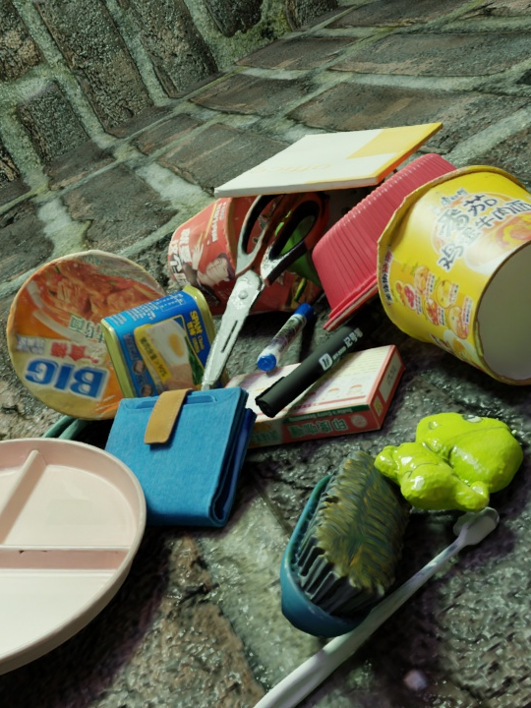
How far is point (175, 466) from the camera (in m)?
0.66
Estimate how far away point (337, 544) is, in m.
0.47
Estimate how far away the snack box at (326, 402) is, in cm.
70.5
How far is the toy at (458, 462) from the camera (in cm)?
53.5
